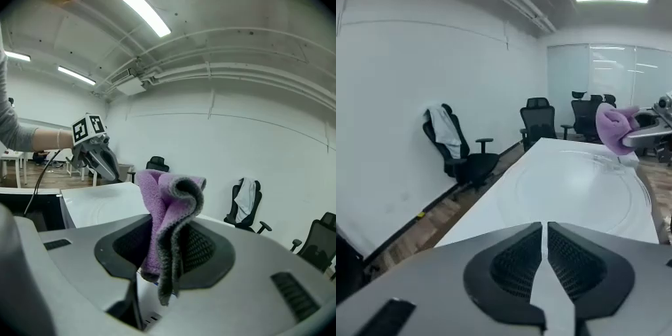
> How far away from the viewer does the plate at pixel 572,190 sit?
0.21 meters
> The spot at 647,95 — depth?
1.57 meters
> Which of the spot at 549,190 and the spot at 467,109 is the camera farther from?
the spot at 467,109
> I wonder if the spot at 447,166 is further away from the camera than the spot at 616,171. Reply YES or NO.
YES
